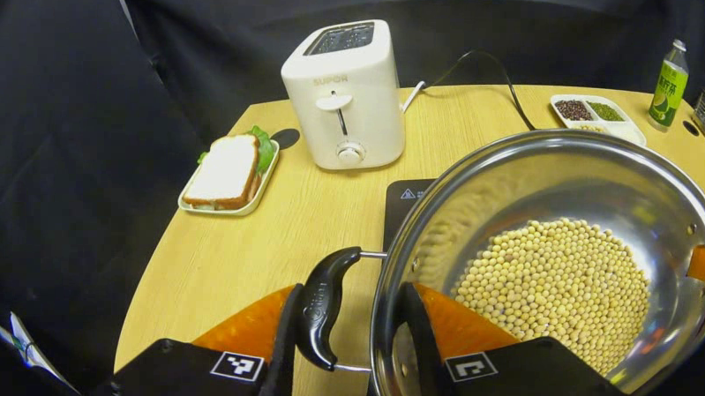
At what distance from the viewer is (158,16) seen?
0.397 meters

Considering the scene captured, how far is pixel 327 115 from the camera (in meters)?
0.295

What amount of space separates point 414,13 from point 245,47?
0.361 metres

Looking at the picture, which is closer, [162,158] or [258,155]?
[258,155]

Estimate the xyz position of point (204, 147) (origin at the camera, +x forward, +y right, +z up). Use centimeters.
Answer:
(69.3, -41.2, 14.8)

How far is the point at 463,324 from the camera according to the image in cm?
9.8

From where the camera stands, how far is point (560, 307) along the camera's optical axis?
0.468 ft

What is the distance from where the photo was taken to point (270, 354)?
3.26 inches

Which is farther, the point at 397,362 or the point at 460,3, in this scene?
the point at 460,3

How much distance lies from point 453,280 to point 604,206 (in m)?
0.151

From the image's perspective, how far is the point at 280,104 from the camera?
54.5 centimetres

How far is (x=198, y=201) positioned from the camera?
32.9 cm

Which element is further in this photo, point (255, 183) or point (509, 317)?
point (255, 183)

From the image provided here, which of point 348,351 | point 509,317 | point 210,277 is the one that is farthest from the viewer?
point 210,277

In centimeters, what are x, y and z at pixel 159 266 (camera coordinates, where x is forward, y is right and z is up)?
(29.9, -25.4, -11.0)

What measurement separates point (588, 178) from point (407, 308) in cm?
18.5

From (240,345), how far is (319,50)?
1.069 feet

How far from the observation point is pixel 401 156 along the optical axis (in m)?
0.380

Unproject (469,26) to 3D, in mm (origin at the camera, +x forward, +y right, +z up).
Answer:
(425, 233, 382)

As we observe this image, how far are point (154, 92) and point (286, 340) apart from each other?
0.702 m

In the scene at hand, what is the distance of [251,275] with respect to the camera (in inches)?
11.13

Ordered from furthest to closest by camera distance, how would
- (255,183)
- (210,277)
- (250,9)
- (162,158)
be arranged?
(162,158), (250,9), (255,183), (210,277)

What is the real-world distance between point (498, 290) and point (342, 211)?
0.663 ft
